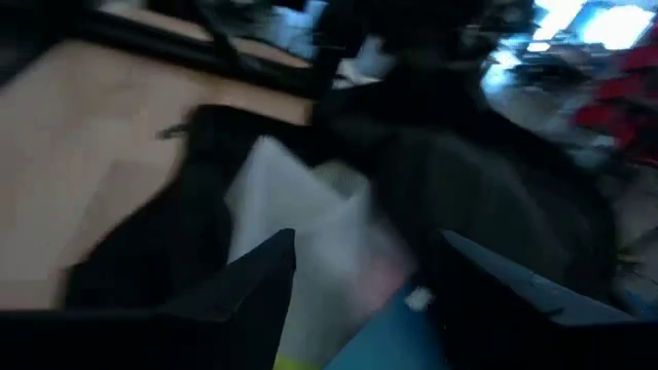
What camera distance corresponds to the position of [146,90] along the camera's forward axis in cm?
41.4

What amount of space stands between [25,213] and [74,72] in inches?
8.70

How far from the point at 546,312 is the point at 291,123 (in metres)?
0.44

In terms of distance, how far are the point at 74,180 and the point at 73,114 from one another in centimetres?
9.9

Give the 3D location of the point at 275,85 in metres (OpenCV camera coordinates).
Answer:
(-0.092, -0.162, 0.535)

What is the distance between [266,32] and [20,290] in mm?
573

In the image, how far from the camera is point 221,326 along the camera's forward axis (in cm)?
5.3

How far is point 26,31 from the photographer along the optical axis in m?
0.41

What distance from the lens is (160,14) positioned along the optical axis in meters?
0.57

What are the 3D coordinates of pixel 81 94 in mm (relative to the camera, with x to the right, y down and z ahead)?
(-280, -104, 369)

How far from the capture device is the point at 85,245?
0.25 metres

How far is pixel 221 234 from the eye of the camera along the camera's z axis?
29.8 cm

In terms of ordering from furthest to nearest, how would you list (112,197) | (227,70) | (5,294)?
(227,70) → (112,197) → (5,294)

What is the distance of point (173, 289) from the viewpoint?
0.25 meters

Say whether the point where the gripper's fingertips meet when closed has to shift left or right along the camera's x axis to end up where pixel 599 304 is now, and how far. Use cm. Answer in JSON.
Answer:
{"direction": "right", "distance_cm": 3.9}

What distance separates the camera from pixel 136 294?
23.6cm

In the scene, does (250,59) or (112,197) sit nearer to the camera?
(112,197)

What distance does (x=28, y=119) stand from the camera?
12.43 inches

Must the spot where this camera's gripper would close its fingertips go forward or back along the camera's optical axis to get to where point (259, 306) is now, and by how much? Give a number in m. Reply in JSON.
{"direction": "back", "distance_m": 0.038}

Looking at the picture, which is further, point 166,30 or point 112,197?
point 166,30

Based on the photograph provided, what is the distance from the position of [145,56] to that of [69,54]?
0.09m

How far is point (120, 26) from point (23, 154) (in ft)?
0.90

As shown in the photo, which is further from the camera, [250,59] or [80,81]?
[250,59]

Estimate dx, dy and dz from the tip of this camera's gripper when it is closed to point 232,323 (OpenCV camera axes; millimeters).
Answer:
(-28, 5, -51)

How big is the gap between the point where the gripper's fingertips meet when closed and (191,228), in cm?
22.8

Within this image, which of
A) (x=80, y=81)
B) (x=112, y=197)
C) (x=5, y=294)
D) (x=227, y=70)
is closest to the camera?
(x=5, y=294)

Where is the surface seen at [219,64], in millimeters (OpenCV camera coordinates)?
(-170, -185, 499)
